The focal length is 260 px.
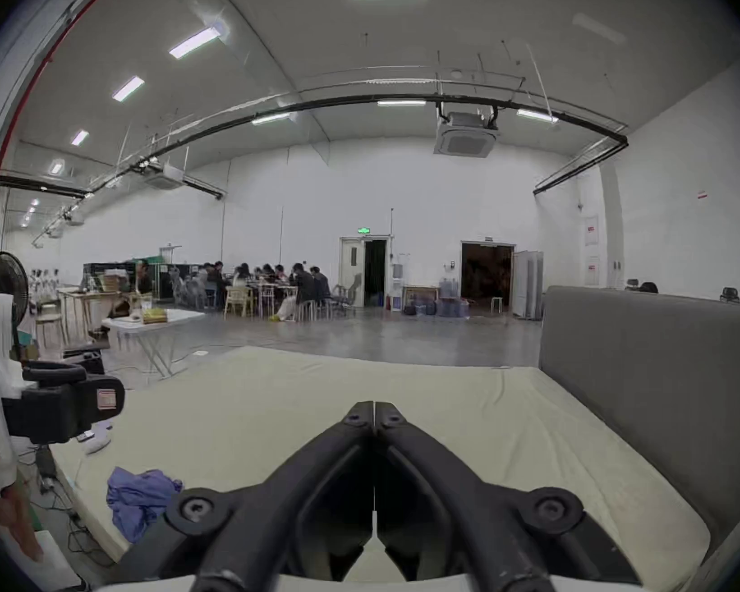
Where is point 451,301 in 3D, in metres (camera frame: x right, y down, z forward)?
(2.048, 0.151, 6.261)

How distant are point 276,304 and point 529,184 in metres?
7.95

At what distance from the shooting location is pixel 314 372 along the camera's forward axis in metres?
1.29

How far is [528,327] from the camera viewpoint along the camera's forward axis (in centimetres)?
505.4

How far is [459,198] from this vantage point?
6800 millimetres

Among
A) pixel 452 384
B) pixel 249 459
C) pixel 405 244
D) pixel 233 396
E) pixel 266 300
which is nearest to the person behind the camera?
pixel 249 459

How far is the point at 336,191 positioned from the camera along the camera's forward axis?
7.28 m

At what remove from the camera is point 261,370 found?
4.099 ft

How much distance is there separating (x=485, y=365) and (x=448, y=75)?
5.47 m

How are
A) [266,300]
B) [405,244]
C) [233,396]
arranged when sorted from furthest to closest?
1. [405,244]
2. [266,300]
3. [233,396]

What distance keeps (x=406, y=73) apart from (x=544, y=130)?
4374 millimetres

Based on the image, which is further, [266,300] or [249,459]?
[266,300]

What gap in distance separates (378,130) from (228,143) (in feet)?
16.04

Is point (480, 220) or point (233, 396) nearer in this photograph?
point (233, 396)

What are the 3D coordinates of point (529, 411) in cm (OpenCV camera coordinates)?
(64.1, 47.0, 83.6)

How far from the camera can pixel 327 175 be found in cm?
727.7

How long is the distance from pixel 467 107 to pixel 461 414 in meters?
6.50

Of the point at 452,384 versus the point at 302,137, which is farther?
the point at 302,137

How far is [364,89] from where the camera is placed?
4486 mm

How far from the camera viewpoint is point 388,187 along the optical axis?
278.21 inches

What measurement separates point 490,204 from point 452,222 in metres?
1.31

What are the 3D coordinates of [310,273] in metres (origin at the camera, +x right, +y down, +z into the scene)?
(-1.243, -0.456, 5.205)

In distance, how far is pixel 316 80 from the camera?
13.503 feet
